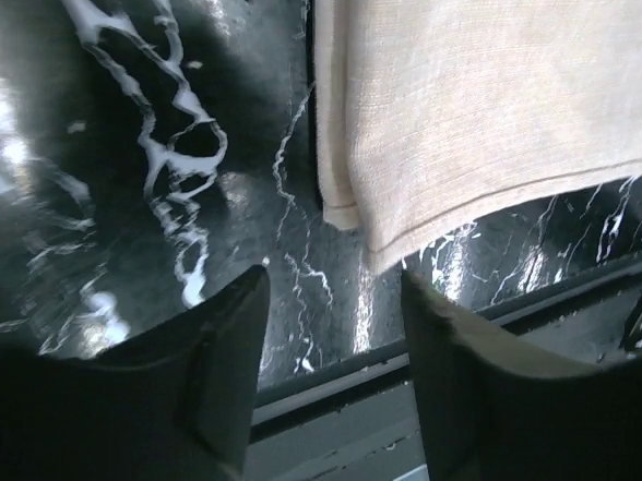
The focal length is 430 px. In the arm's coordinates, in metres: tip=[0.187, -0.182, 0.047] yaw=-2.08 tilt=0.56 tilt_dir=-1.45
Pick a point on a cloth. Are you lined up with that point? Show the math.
Cloth: at (487, 85)
Where the gripper would land: (295, 225)
Offset right in the image ≈ 0.089 m
Offset up in the image ≈ 0.051 m
Image right, in the arm's axes = (cos(yaw), sin(yaw)) = (cos(-2.08), sin(-2.08)) = (-0.487, -0.873)
Image up, in the arm's axes = (-sin(yaw), cos(yaw)) = (0.873, -0.487)
Move = offset right · image right + offset up · image up = 0.089 · (-0.487, -0.873) + 0.051 · (0.873, -0.487) = (0.001, -0.103) m
Goal = tip + move = (0.187, -0.182) + (0.001, -0.103) = (0.188, -0.285) m
Distance to move = √(0.001² + (-0.103)²) = 0.103 m
Lined up (within 0.02 m)? 0.103 ≥ 0.02, so no
